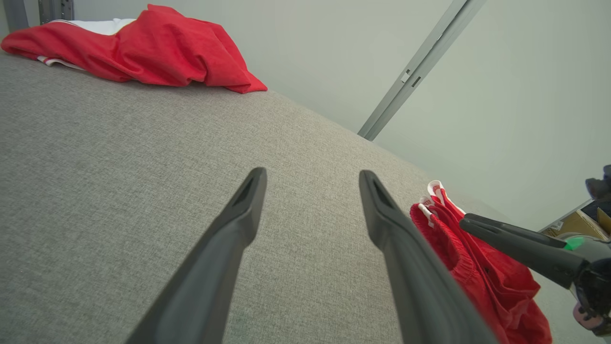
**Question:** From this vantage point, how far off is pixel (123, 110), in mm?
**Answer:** approximately 224 millimetres

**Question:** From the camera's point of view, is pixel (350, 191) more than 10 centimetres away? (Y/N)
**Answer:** Y

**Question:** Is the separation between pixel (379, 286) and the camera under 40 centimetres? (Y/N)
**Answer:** Y

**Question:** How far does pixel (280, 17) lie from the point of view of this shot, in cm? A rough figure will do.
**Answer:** approximately 56 centimetres

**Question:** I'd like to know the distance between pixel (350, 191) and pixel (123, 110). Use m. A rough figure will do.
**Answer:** approximately 0.26 metres

